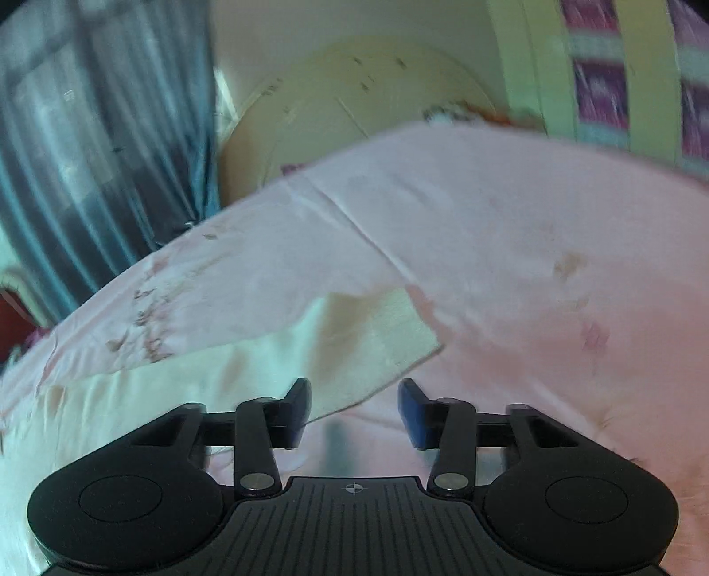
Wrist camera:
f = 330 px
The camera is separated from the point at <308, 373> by 21 centimeters.
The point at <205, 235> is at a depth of 51 centimeters.
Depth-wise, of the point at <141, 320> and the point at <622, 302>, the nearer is the point at <622, 302>.
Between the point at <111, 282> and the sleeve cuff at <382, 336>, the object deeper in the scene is the point at <111, 282>.
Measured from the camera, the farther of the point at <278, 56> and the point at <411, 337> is the point at <278, 56>.
